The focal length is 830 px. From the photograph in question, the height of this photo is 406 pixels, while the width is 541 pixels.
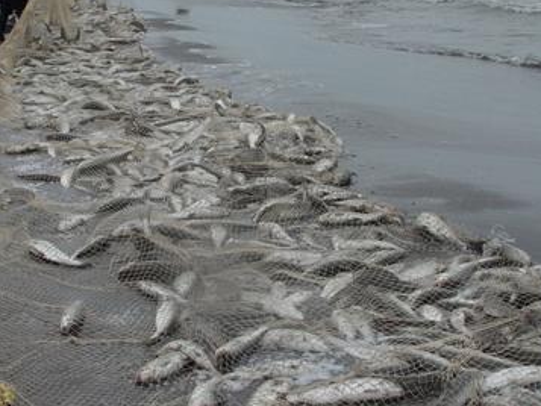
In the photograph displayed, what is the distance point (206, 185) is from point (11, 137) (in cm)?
287

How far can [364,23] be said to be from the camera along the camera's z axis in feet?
79.8

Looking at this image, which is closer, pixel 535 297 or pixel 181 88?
pixel 535 297

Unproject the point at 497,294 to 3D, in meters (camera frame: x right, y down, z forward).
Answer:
(1.63, 0.66, 6.16)

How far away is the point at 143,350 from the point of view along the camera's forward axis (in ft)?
17.0

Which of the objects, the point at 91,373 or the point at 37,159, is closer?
the point at 91,373

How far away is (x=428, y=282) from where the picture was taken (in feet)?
20.9

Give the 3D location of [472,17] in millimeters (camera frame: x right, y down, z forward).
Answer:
(6126, -5662, 25640)

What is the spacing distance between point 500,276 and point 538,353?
1159mm

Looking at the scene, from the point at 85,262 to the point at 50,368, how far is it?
1.56 meters

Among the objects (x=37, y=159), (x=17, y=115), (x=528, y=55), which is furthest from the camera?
(x=528, y=55)

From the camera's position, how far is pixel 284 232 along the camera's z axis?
705 cm

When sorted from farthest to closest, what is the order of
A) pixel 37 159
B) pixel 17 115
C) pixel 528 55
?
1. pixel 528 55
2. pixel 17 115
3. pixel 37 159

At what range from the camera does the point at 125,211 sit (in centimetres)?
714

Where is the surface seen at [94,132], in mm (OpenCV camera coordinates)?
(-2169, -868, 10165)

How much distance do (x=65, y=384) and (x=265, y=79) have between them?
35.8 ft

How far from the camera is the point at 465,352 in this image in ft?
17.1

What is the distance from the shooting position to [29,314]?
18.0 feet

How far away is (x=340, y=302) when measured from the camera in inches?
232

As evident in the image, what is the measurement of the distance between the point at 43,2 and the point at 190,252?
11.4 m

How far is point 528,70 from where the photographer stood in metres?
16.9

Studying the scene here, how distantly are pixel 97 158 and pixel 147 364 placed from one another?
414 centimetres

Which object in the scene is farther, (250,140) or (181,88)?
(181,88)
